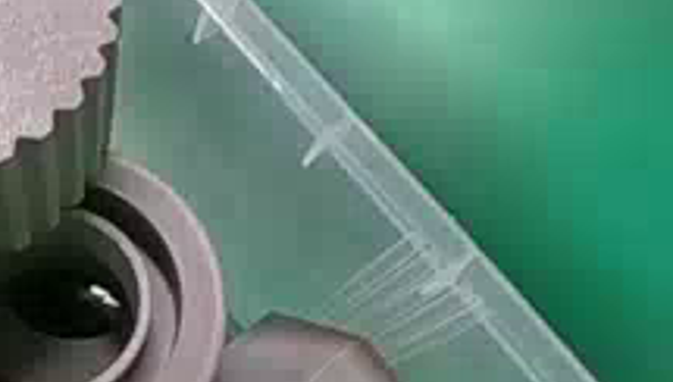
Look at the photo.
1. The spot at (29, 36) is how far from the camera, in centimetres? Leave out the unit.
14.6
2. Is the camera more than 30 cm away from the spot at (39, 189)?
no
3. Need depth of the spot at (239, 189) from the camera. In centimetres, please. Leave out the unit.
22.7
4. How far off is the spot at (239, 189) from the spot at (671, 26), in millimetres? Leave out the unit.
380
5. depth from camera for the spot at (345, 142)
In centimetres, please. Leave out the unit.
18.2
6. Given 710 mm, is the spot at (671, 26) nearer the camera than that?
yes
